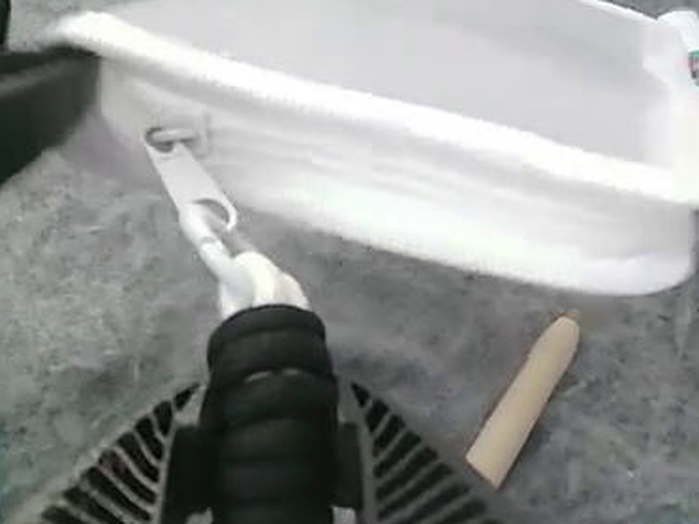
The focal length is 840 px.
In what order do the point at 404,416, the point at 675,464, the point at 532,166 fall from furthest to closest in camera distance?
the point at 675,464
the point at 532,166
the point at 404,416

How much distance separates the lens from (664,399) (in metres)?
0.25

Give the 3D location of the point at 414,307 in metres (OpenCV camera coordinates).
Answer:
(0.020, 0.014, 0.262)

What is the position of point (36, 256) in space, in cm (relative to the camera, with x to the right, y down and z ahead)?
(-10.2, -0.2, 27.5)

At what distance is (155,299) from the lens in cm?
26.4

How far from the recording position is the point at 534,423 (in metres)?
0.24

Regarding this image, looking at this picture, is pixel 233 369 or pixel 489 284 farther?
pixel 489 284

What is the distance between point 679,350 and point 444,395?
0.07m

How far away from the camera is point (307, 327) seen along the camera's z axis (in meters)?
0.12

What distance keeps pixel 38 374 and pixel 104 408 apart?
26 millimetres

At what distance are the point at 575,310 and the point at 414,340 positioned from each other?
0.05m

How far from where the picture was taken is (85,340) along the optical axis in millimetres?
256

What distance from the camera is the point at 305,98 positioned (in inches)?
5.99

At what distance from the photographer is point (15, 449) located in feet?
0.77

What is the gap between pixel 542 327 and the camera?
262mm

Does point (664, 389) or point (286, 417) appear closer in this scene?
point (286, 417)

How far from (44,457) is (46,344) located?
0.121 feet

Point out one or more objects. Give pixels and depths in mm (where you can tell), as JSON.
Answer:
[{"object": "pencil", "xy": [521, 425], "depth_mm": 233}, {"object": "slider", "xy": [181, 162]}]
